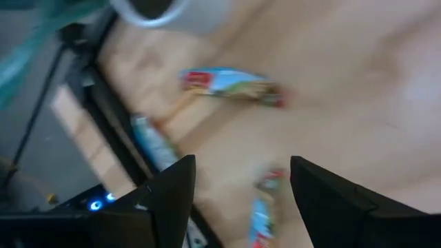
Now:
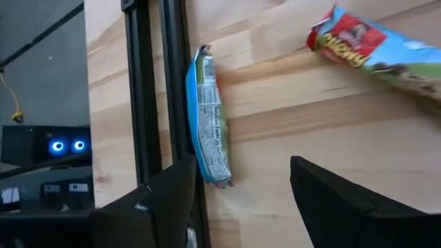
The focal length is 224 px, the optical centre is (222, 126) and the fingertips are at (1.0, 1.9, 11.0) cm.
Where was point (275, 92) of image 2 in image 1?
[186, 120]
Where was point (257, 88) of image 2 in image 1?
[176, 122]
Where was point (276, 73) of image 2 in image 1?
[180, 110]
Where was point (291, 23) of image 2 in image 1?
[172, 78]
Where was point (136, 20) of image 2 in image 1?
[93, 110]
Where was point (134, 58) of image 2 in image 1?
[105, 134]
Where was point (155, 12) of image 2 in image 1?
[100, 99]
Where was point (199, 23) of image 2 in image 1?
[127, 97]
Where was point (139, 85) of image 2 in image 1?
[117, 148]
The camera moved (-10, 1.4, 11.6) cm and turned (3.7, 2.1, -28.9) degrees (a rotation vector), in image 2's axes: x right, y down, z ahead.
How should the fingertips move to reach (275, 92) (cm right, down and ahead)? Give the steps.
Match in image 1: (186, 120)
Lens distortion: small
Corrected for the turn = (186, 120) rotated by (-3.7, -2.1, 28.9) degrees = (182, 115)
Disparity in x = 182 - 275 = -93 px
Pixels from centre = 182 - 222 = -40 px
Depth = (focal length × move right - pixels from centre × move ahead) / disparity = (224 × (-10) - (-40) × 11.6) / (-93) = (-2240 - (-464)) / (-93) = -1776 / (-93) = 19.1 cm
Right of the camera = (x - centre x) × depth / focal length = (275 - 222) × 19.1 / 224 = 4.5 cm
Down from the camera = (y - centre y) × depth / focal length = (92 - 126) × 19.1 / 224 = -2.9 cm
From the fingertips = (right, down, depth) - fingertips = (4.5, -2.9, 19.1) - (1.0, 1.9, 11.0) = (3.5, -4.8, 8.1) cm
Between the fingers? no
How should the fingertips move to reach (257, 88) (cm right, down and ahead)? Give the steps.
Match in image 1: (176, 122)
Lens distortion: small
Corrected for the turn = (176, 122) rotated by (-3.7, -2.1, 28.9) degrees = (172, 112)
Disparity in x = 172 - 257 = -85 px
Pixels from centre = 172 - 222 = -50 px
Depth = (focal length × move right - pixels from centre × move ahead) / disparity = (224 × (-10) - (-50) × 11.6) / (-85) = (-2240 - (-580)) / (-85) = -1660 / (-85) = 19.5 cm
Right of the camera = (x - centre x) × depth / focal length = (257 - 222) × 19.5 / 224 = 3.0 cm
Down from the camera = (y - centre y) × depth / focal length = (88 - 126) × 19.5 / 224 = -3.3 cm
From the fingertips = (right, down, depth) - fingertips = (3.0, -3.3, 19.5) - (1.0, 1.9, 11.0) = (2.0, -5.2, 8.5) cm
Between the fingers? no
